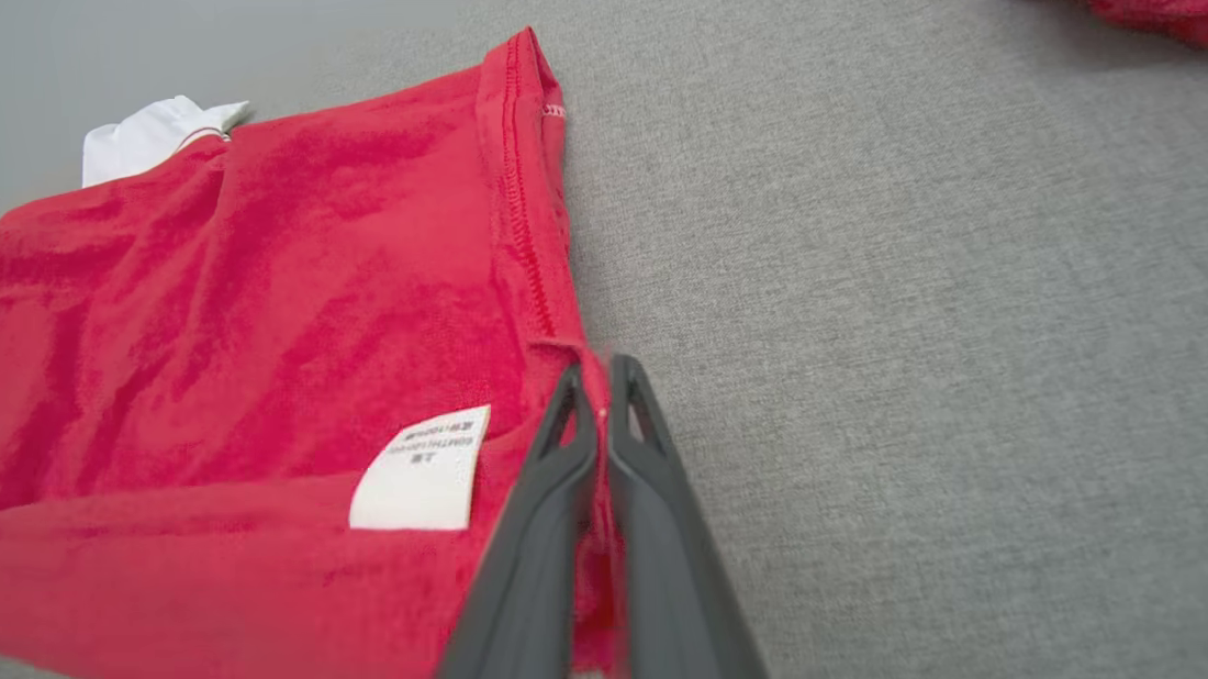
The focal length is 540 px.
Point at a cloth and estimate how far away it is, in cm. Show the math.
Location: (130, 144)
Edges: (82, 166), (220, 105)
Apparent span = sqrt((220 - 82)**2 + (166 - 105)**2) = 151 px
Physical span ~ 9.5 cm
Distance = focal length * physical span / apparent span = 540 * 9.5 / 151 = 34.0 cm
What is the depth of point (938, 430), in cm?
13.5
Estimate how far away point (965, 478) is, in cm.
12.9
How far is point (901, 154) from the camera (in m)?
0.174
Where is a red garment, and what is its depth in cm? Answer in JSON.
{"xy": [237, 309], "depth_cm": 21.2}
